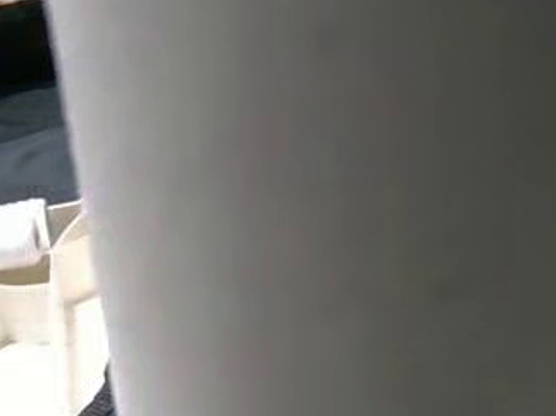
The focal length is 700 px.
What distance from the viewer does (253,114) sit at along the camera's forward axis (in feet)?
0.146

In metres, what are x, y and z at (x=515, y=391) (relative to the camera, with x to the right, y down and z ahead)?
(0.017, 0.013, 0.049)

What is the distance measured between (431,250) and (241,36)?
0.060ft

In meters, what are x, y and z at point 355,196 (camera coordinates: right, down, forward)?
(0.005, -0.001, 0.045)

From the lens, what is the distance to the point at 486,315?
0.047 m

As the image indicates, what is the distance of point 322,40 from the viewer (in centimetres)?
4.2

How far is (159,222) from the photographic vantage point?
0.165ft

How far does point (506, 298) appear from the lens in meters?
0.046

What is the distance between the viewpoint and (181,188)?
48mm

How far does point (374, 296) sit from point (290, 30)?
0.73 inches

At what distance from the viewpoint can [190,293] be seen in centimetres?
5.1

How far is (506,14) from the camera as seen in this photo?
0.041m

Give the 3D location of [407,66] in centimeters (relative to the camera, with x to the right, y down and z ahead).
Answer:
(0.8, -0.8, 4.2)

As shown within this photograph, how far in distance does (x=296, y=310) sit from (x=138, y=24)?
0.022m

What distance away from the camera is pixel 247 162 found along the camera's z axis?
4.6 centimetres
